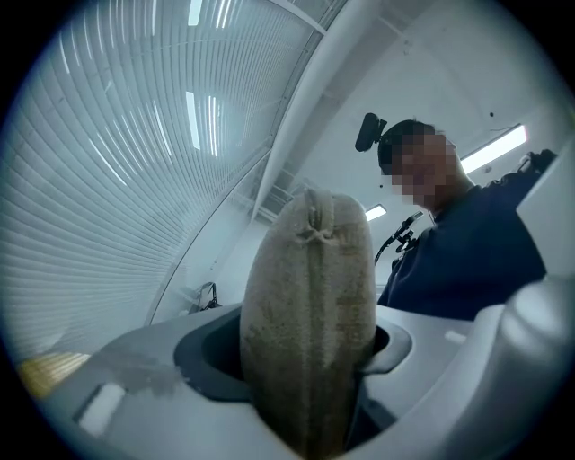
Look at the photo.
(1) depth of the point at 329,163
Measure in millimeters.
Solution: 2278
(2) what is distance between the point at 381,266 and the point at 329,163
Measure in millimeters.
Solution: 2694
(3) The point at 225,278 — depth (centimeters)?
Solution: 288.5
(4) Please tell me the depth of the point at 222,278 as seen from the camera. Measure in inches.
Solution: 112.1
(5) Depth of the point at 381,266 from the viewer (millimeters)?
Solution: 2952
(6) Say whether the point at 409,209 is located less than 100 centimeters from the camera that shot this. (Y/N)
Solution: N.
